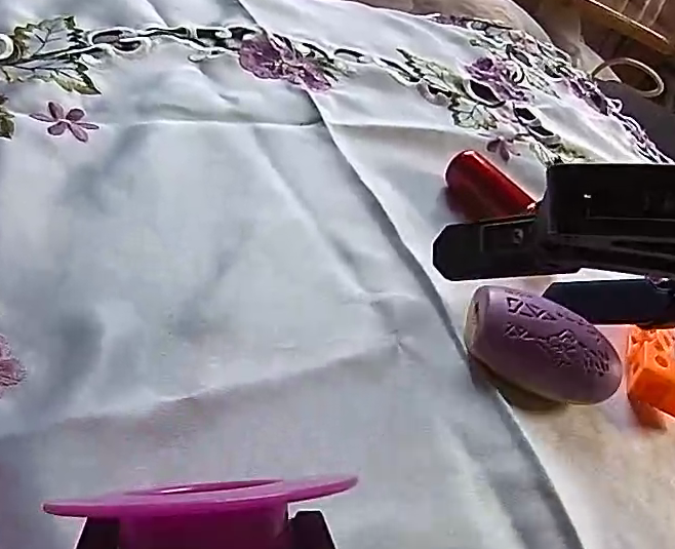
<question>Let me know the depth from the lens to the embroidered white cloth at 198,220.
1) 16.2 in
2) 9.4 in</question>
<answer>2</answer>
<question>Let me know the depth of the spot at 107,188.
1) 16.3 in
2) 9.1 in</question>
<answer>2</answer>
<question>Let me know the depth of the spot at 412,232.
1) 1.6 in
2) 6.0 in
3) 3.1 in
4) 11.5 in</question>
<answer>4</answer>
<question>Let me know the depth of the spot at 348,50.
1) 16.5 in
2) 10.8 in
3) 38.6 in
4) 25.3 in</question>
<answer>1</answer>
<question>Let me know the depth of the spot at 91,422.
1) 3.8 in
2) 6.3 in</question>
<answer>2</answer>
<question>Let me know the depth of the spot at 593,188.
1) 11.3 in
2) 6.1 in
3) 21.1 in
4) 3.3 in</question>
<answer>2</answer>
